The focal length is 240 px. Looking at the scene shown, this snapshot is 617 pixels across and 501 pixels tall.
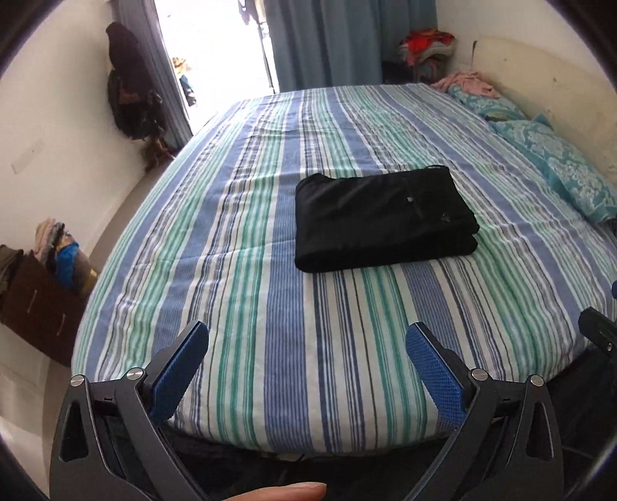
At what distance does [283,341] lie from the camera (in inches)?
11.47

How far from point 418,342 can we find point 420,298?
0.772 ft

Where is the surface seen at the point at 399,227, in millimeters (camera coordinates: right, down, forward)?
(147, -43, 352)

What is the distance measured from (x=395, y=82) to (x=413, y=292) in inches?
92.84

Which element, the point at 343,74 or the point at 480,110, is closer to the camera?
the point at 480,110

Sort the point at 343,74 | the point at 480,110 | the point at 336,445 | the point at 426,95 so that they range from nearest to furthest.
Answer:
the point at 336,445 → the point at 480,110 → the point at 426,95 → the point at 343,74

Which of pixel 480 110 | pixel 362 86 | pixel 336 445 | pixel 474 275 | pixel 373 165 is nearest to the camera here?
pixel 336 445

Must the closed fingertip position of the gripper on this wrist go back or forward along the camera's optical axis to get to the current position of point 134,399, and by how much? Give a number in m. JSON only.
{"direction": "back", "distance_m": 0.082}

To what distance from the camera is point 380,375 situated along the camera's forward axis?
0.24 m

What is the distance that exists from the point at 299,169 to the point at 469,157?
21.77 inches

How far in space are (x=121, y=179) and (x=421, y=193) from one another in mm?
2450

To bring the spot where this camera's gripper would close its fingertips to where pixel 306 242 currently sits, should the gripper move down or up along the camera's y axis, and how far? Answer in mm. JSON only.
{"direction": "up", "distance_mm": 53}

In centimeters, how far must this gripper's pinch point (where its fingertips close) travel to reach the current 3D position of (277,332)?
18.7

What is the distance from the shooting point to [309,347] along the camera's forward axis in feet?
0.93

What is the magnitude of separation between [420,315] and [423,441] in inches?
6.77

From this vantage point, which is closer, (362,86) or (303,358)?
(303,358)

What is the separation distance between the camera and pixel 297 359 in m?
0.27

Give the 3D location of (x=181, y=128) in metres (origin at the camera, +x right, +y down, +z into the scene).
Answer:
(-1.396, -1.414, 2.132)

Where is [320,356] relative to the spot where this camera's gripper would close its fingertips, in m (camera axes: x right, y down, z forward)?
(0.018, 0.090, 0.142)

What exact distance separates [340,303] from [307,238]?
0.11m

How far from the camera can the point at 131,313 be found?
0.36 meters

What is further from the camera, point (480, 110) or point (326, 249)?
point (480, 110)

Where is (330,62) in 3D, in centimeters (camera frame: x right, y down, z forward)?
(24.1, -183.8, 172.3)

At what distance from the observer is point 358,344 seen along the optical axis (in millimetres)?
275

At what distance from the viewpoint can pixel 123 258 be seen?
1.568 feet

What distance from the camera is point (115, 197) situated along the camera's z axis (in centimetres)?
163.9

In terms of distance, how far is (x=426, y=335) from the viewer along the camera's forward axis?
0.295ft
